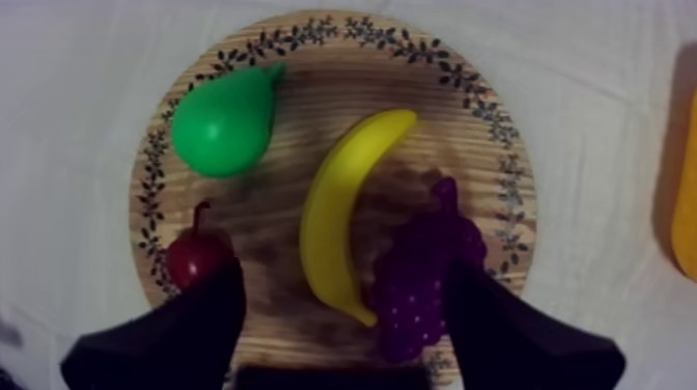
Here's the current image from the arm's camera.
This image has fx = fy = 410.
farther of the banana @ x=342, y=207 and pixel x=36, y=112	pixel x=36, y=112
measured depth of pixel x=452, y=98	27.0 centimeters
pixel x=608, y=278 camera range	28.1 centimeters
